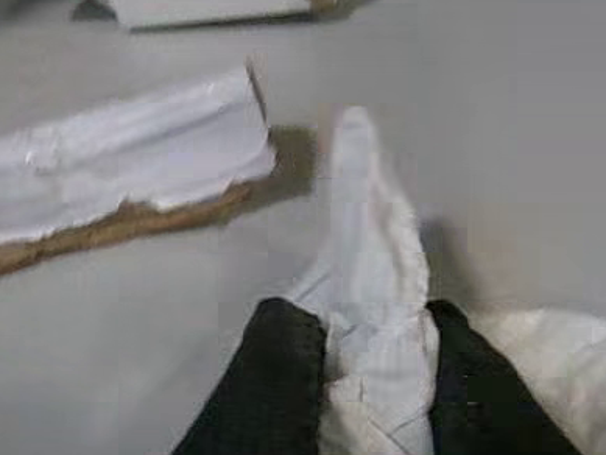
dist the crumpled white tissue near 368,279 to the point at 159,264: 2.5 in
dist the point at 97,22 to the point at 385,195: 6.0 in
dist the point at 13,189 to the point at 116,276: 1.1 in
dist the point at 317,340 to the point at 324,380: 0.2 in
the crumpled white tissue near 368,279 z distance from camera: 3.6 in
